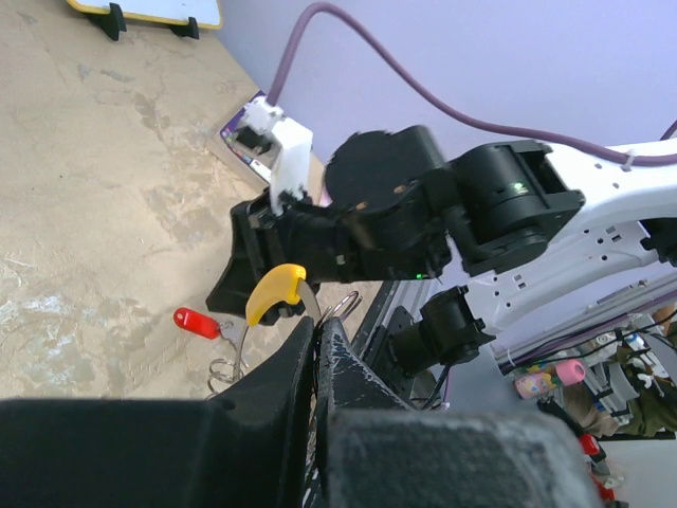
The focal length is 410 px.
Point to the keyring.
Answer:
[277, 295]

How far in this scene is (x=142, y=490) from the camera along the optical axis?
2.8 cm

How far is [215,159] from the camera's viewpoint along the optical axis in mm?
545

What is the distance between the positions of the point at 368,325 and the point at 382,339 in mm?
28

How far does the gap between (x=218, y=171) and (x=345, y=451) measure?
0.545 metres

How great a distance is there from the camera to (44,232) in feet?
1.097

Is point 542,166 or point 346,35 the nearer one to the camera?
point 542,166

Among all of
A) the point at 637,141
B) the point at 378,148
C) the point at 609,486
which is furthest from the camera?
the point at 609,486

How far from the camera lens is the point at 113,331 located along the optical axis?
333 millimetres

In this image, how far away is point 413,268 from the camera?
0.285 m

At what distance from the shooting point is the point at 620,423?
129.8 cm

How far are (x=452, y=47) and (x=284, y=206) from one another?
0.517 meters

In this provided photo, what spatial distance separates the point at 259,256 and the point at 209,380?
14.2 centimetres

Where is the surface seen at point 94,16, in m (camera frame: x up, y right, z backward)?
(0.298, -0.308, -0.503)

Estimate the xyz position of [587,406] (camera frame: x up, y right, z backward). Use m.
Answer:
(-0.481, 0.787, -1.313)

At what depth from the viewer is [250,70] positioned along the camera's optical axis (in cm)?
78.7

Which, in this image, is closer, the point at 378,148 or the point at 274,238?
the point at 378,148

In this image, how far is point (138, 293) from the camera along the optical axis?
0.366 m
